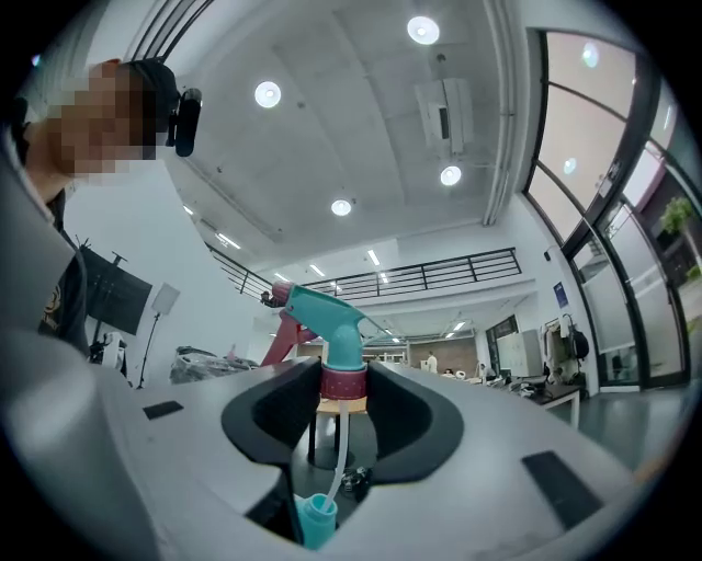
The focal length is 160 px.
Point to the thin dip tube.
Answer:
(339, 466)

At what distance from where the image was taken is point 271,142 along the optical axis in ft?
10.142

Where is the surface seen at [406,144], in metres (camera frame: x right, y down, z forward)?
(1.399, -3.131, 3.108)

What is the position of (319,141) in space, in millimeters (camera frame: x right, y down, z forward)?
(-607, -3133, 3142)

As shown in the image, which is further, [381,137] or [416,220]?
[416,220]

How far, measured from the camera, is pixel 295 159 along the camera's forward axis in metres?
3.498

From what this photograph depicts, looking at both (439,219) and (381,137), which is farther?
(439,219)

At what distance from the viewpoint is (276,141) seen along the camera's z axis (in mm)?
3086

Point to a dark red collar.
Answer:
(342, 381)

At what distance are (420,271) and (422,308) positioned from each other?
106.0 centimetres

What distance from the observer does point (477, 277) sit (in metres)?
3.437

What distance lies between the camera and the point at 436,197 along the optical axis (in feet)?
13.813

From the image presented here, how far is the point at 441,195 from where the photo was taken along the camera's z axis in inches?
162.31

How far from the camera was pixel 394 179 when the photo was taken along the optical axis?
3.893 m

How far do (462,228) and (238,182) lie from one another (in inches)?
262.25

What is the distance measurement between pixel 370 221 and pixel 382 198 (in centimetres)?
79.3

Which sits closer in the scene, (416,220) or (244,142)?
(244,142)

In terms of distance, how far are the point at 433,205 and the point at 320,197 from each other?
11.075ft

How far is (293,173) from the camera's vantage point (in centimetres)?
382.5
